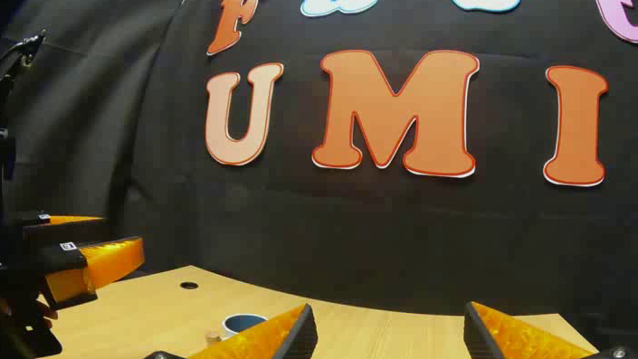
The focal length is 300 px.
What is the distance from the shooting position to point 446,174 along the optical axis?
547 mm

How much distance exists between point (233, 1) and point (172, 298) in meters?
1.11

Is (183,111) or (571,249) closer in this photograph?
(571,249)

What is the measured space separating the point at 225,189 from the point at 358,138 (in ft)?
1.41

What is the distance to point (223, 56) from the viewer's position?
85.3 centimetres

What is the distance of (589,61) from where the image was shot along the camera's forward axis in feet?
1.23

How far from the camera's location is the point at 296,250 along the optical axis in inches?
28.36

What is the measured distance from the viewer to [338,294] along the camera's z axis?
2.202 ft

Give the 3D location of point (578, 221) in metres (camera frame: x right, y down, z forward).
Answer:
(0.521, 0.099, 0.412)

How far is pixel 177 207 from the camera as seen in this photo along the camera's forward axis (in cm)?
93.3

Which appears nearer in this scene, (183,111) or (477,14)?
(477,14)

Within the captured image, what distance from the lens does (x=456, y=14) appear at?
20.50 inches

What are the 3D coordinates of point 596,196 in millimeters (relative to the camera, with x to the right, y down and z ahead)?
(558, 40, 389)

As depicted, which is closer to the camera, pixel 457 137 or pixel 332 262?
pixel 457 137

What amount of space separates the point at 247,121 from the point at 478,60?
2.012 ft

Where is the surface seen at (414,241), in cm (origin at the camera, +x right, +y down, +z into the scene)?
(19.9, 15.3, 58.4)

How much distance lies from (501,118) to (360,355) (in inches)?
23.25

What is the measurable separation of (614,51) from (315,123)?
30.44 inches

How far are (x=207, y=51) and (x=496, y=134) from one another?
3.142ft

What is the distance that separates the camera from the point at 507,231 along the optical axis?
0.49m

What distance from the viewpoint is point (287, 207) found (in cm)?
72.8
